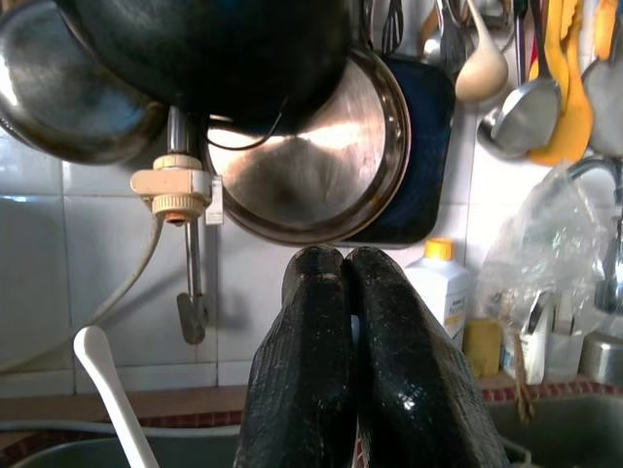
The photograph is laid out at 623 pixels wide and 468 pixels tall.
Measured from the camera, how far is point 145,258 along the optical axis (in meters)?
0.444

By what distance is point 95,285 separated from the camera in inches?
19.80

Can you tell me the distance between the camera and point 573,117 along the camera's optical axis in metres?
0.568

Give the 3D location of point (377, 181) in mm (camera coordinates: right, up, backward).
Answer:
(74, 59, -462)

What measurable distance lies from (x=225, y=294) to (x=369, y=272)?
484 mm

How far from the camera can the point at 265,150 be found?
0.459 meters

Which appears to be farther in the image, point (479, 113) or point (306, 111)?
point (479, 113)

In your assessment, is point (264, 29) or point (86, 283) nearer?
point (264, 29)

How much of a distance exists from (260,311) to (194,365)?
118mm

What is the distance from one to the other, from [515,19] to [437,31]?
10.6cm

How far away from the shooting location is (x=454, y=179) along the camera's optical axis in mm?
588

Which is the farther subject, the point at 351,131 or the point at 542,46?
the point at 542,46

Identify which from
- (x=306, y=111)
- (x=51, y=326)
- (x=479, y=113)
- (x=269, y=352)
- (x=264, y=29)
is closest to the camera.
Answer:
(x=269, y=352)

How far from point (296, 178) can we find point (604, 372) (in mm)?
576

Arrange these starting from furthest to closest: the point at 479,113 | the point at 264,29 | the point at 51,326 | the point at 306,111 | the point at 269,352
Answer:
the point at 479,113, the point at 51,326, the point at 306,111, the point at 264,29, the point at 269,352

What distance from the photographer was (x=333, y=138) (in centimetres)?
45.2

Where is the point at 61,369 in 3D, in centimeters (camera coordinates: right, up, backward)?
(-33.1, -18.0, -51.0)

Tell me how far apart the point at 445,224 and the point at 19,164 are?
0.573 m

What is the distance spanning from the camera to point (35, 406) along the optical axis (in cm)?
48.9

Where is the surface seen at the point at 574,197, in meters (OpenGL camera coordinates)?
(0.338, 0.045, -0.503)

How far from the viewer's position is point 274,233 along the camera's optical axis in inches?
19.53

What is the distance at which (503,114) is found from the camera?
1.664 ft

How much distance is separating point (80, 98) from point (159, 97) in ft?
0.263
